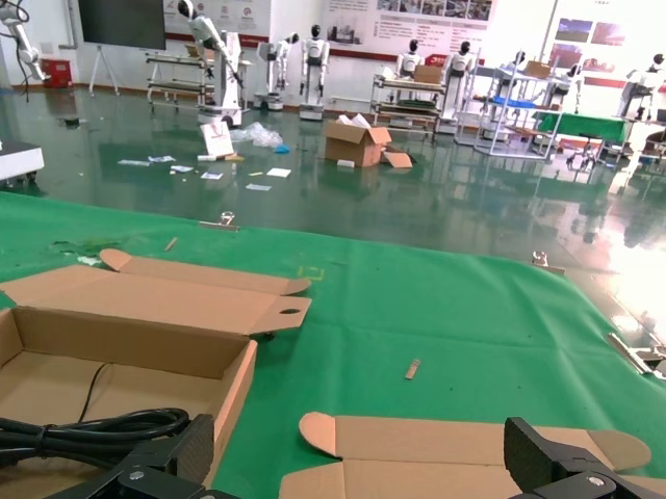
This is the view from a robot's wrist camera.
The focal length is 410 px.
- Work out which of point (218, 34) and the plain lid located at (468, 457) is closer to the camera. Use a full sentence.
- Of the two, point (218, 34) and the plain lid located at (468, 457), the one nearest the camera is the plain lid located at (468, 457).
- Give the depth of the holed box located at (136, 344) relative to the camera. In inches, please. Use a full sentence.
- The camera sees the holed box located at (136, 344) at a depth of 15.6 inches.
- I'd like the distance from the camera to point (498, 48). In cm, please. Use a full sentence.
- The camera is separated from point (498, 48) by 508.2 centimeters.
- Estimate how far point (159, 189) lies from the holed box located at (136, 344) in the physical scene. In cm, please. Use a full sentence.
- Between the holed box located at (136, 344) and point (159, 189), the distance is 293.4 centimeters.
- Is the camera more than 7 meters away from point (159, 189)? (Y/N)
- N
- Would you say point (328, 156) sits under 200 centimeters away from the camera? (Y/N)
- N
